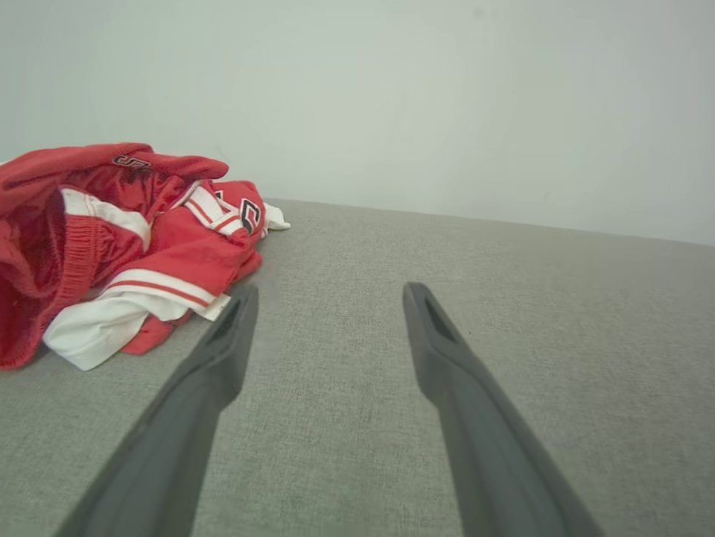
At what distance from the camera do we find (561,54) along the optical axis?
0.546m

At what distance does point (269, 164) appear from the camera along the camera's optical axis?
2.114ft

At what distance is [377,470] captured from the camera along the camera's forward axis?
185 mm

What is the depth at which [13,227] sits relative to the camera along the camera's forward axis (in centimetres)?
20.3

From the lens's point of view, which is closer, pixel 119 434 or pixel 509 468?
pixel 509 468

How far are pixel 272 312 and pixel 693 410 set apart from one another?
0.288 metres

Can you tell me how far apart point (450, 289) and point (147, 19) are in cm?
63.5

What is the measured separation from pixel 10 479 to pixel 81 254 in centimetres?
13.6

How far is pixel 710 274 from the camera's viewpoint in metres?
0.385

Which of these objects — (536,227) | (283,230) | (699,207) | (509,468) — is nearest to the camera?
(509,468)

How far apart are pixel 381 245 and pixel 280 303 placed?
0.456ft

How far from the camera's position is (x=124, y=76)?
1.933 ft

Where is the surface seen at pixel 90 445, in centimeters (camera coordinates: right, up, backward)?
(-14.9, -9.9, -18.0)

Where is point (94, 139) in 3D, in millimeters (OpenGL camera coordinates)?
(-495, 245, -638)

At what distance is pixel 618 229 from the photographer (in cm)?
65.6

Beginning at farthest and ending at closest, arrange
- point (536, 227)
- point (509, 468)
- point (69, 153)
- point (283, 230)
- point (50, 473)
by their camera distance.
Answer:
1. point (536, 227)
2. point (283, 230)
3. point (69, 153)
4. point (50, 473)
5. point (509, 468)

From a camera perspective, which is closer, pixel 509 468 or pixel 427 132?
pixel 509 468

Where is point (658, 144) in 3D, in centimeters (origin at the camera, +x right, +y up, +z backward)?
(47.5, 19.6, -59.1)

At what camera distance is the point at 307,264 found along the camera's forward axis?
13.27 inches

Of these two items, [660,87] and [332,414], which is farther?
[660,87]

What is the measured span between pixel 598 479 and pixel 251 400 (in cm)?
19.6

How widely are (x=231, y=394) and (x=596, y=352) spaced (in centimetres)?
27.4

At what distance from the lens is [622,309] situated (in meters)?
0.312
